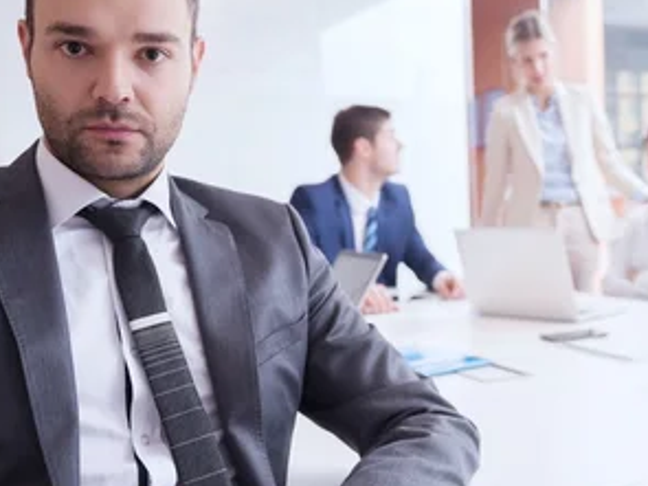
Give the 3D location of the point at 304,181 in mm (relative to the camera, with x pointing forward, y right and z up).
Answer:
(5738, -117, 389)

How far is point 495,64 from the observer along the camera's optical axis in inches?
250

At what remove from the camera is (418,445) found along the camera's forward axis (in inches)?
45.8

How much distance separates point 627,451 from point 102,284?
0.79m

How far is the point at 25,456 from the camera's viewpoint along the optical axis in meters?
1.08

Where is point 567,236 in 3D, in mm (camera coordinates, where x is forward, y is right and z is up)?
(4548, 1269, 35)

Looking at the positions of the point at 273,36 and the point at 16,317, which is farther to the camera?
the point at 273,36

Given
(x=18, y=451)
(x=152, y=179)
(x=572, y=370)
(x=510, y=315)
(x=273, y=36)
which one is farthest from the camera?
(x=273, y=36)

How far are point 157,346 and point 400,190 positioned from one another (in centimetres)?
272

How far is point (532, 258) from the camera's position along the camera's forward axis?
8.44 ft

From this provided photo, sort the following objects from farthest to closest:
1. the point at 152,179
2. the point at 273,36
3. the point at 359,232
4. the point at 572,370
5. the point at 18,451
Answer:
the point at 273,36 > the point at 359,232 > the point at 572,370 > the point at 152,179 > the point at 18,451

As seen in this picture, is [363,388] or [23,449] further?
[363,388]

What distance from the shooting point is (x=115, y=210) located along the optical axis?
124 centimetres

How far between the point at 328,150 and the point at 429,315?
3.03 m

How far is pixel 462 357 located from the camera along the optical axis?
6.74ft

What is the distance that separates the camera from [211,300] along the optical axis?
4.09 ft

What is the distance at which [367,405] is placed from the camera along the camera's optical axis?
4.29 feet

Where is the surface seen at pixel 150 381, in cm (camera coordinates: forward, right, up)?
(116, -22, -18)

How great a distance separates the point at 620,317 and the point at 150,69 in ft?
6.04

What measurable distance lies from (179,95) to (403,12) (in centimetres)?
500

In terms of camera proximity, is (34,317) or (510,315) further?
(510,315)

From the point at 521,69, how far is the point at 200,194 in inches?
132

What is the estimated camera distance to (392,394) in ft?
4.29
